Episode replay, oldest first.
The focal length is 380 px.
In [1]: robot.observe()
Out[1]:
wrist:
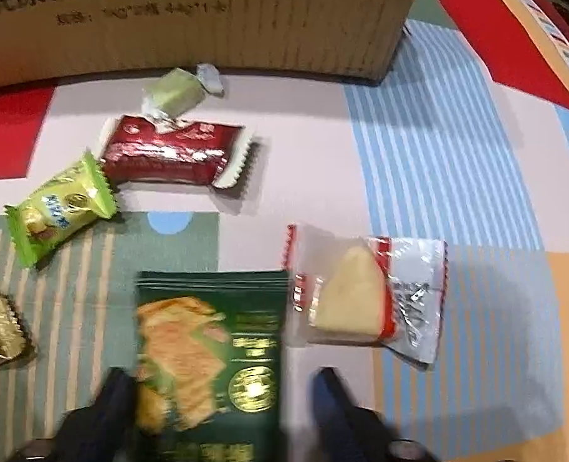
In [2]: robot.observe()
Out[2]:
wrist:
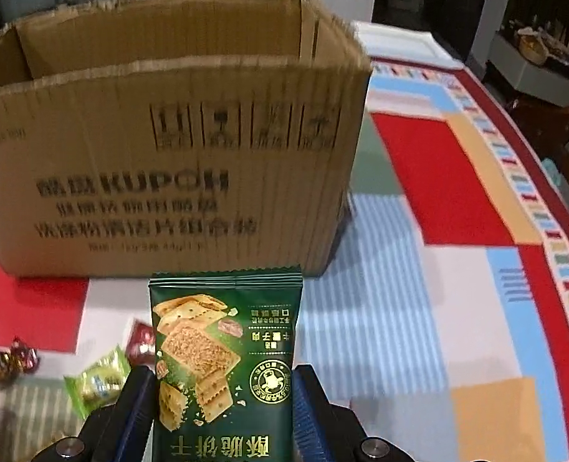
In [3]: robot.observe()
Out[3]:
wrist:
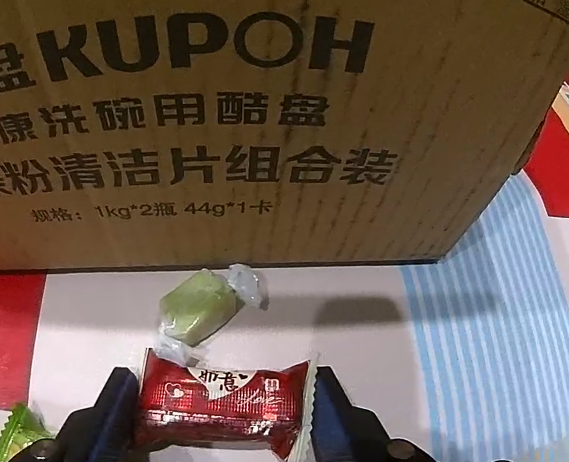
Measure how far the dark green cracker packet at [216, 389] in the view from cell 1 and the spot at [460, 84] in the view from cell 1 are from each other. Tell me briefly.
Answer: Straight line: 0.208 m.
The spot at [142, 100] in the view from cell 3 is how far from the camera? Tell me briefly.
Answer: It's roughly 0.074 m from the lens.
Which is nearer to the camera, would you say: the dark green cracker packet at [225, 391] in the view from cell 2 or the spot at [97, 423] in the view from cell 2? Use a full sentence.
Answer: The spot at [97, 423] in the view from cell 2 is closer.
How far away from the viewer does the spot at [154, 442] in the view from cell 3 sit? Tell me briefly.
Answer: Around 0.104 m.
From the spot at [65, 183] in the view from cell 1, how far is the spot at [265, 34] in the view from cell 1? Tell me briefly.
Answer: ~0.103 m
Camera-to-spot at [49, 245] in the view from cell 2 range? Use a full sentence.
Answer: The spot at [49, 245] in the view from cell 2 sits about 0.208 m away.
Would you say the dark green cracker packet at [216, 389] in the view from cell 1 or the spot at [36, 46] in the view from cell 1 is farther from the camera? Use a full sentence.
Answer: The spot at [36, 46] in the view from cell 1 is the more distant one.
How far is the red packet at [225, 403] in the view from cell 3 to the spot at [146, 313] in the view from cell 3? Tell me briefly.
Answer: roughly 0.049 m
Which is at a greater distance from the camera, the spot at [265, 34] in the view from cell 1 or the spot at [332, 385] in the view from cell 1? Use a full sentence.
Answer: The spot at [265, 34] in the view from cell 1 lies farther out.
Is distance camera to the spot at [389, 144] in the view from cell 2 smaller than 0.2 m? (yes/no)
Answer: No
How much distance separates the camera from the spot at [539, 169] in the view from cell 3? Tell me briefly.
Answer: It's roughly 0.208 m from the lens.
